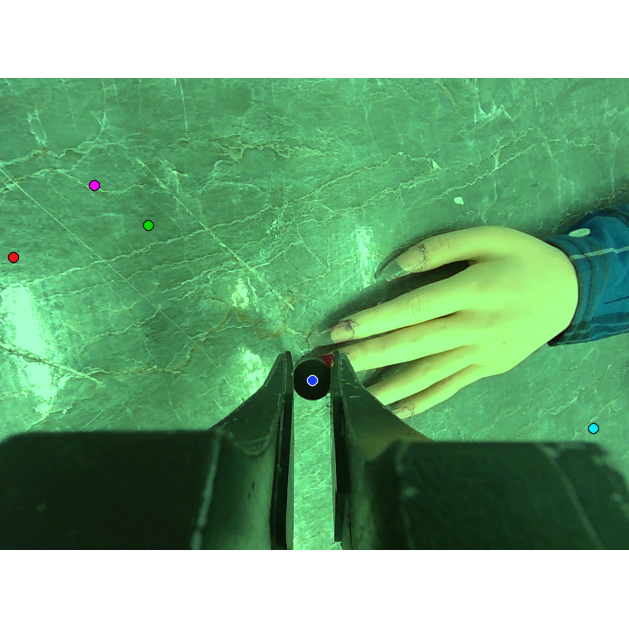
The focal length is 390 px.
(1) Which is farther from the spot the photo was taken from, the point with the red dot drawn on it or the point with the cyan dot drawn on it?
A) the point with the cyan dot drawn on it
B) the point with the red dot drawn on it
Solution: A
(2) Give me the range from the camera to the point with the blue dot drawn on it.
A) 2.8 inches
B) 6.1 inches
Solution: B
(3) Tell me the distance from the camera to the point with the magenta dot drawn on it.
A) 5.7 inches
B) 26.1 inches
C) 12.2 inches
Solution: A
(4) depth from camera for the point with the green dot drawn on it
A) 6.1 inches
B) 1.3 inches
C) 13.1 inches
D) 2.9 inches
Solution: A
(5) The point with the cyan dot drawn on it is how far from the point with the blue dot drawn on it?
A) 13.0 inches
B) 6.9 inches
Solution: A
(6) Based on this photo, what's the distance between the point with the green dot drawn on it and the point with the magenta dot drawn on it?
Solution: 0.9 inches.
